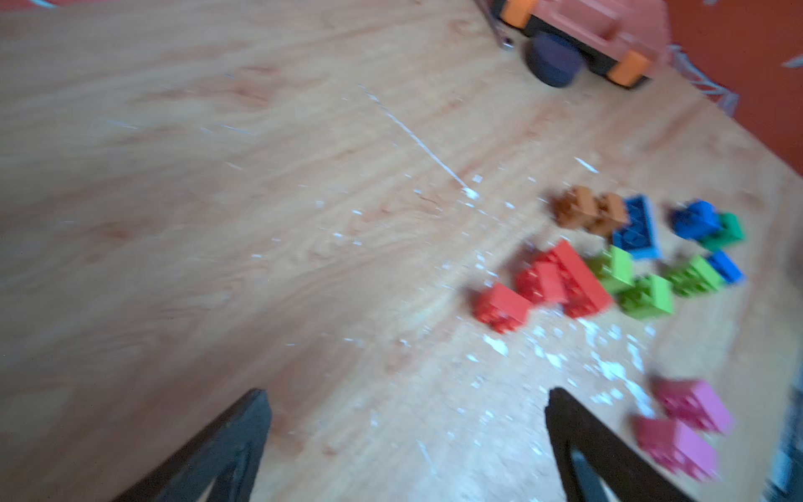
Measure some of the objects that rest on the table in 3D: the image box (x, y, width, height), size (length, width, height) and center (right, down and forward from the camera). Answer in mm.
red toy brick: [474, 283, 58, 50]; [33, 23, 30]; [78, 45, 229] mm
red toy brick: [535, 241, 78, 77]; [60, 27, 31]; [149, 26, 253] mm

